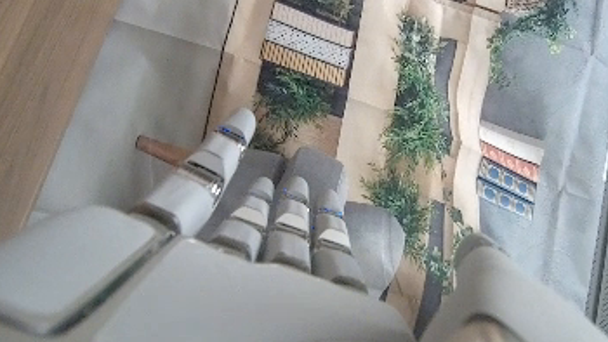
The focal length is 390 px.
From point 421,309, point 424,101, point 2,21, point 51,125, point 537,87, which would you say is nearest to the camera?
point 2,21

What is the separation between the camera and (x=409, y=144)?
575mm

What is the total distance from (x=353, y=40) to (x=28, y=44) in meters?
0.390

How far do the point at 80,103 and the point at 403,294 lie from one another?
0.485 metres

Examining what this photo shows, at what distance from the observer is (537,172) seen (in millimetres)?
671

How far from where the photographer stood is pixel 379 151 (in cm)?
56.4

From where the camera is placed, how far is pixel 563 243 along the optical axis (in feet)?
2.192

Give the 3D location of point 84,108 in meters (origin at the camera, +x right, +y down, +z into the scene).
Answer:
(-0.272, -0.073, 0.535)

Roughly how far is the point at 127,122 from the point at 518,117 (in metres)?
0.634

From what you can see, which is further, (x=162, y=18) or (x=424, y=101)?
(x=424, y=101)

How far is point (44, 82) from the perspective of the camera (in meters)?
0.431

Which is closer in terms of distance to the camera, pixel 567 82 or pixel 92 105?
pixel 92 105

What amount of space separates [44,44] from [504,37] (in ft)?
2.201

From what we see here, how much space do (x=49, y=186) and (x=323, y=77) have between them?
0.368 meters

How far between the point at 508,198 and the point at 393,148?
253 millimetres

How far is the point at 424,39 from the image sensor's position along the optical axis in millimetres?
647

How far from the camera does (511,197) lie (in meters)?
0.647

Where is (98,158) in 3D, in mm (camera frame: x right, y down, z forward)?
(-256, -14, 535)

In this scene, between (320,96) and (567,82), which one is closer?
(320,96)

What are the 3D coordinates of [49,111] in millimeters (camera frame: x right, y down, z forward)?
(-270, -59, 464)

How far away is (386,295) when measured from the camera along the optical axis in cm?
53.8

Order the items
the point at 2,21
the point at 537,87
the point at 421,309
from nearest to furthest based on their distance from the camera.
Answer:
the point at 2,21 → the point at 421,309 → the point at 537,87

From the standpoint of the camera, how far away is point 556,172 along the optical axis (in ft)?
2.206
